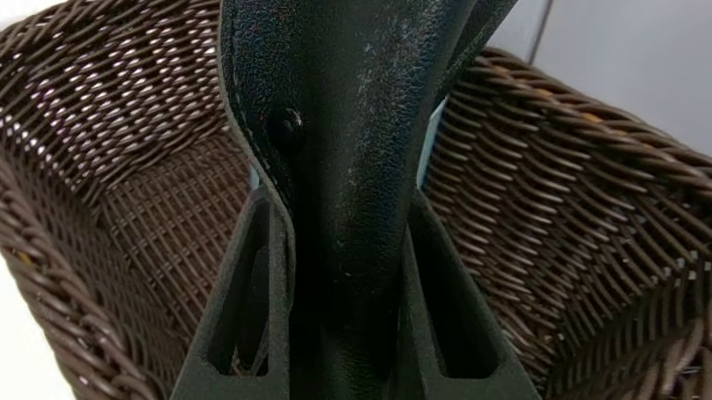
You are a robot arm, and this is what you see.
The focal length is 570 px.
Please tell me the depth of point (570,254) as seen from the camera. Answer in a sentence. I'd say 9.6 inches.
How long would a straight line from point (381,266) to point (196,275) be? Answer in a sentence. My estimate is 7.9 inches.
Between point (570,254) and point (85,247), how far is it? Tell me briefly. ~7.7 inches
Please tell me the depth of point (675,138) as seen from the camera. Tell me briefly. Approximately 8.4 inches.
